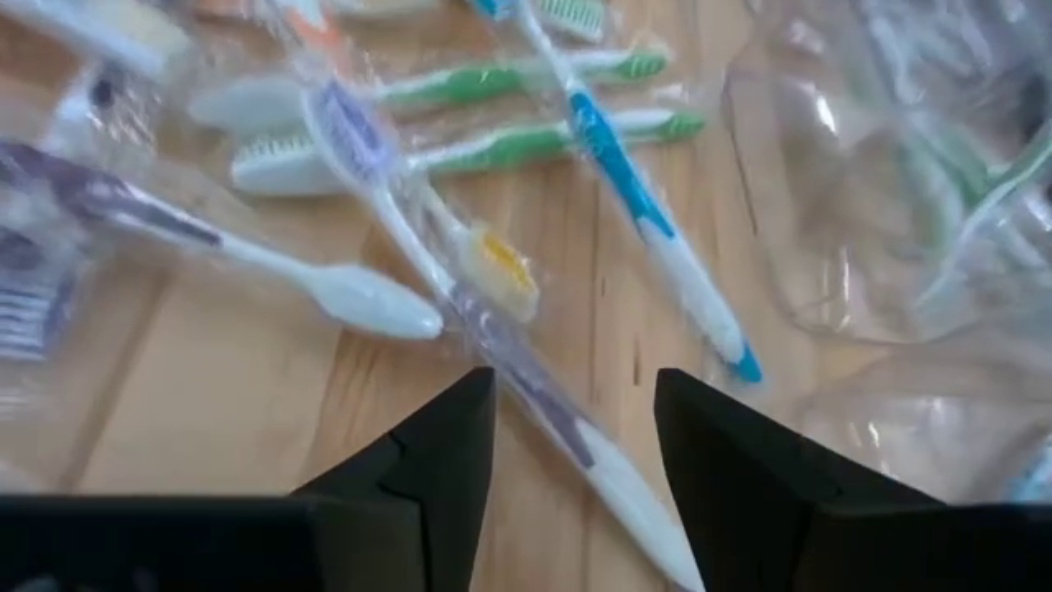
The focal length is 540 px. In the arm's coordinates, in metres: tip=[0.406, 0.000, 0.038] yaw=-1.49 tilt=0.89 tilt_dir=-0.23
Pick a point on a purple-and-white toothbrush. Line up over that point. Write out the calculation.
Purple-and-white toothbrush: pixel (526, 370)
Going straight down, the gripper lands at: (499, 438)
Offset right in the image: about 0.006 m
Offset up in the image: about 0.020 m
Image right, in the arm's axes = (cos(yaw), sin(yaw)) = (cos(-1.49), sin(-1.49)) = (0.081, -0.997)
Image up, in the arm's axes = (-sin(yaw), cos(yaw)) = (0.997, 0.081)
Move = offset right * image right + offset up * image up = 0.006 * (0.081, -0.997) + 0.020 * (0.997, 0.081) = (0.020, -0.004) m
New position = tip + move = (0.406, 0.000) + (0.020, -0.004) = (0.426, -0.004) m
Length of the move = sqrt(0.020^2 + (-0.004)^2) = 0.02040 m
Lined up to begin with (within 0.02 m)? 0.02040 >= 0.02, so no
